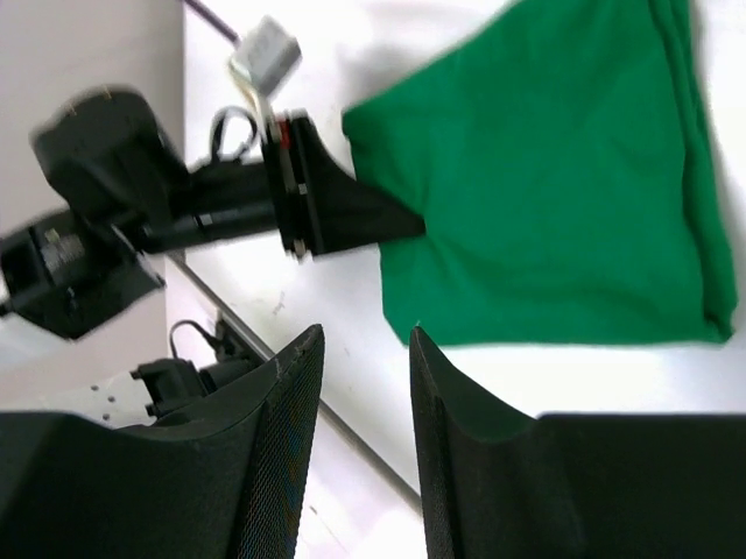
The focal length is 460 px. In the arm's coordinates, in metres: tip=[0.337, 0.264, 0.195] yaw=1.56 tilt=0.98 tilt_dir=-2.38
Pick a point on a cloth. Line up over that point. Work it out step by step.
Cloth: at (548, 146)
Spot straight below the gripper: (589, 263)
Error right in the image ~ -0.030 m
Error up in the image ~ 0.067 m
Image right, in the arm's axes = (cos(yaw), sin(yaw)) = (cos(1.56), sin(1.56)) = (0.011, 1.000)
Image up, in the arm's axes = (-sin(yaw), cos(yaw)) = (-1.000, 0.011)
Move = error right * image right + error up * image up = -0.030 * (0.011, 1.000) + 0.067 * (-1.000, 0.011) = (-0.067, -0.029) m
New position = tip + move = (0.337, 0.264) + (-0.067, -0.029) = (0.270, 0.235) m
Length of the move = sqrt((-0.067)**2 + (-0.029)**2) = 0.073 m
Already lined up (within 0.02 m)? 0.073 >= 0.02, so no
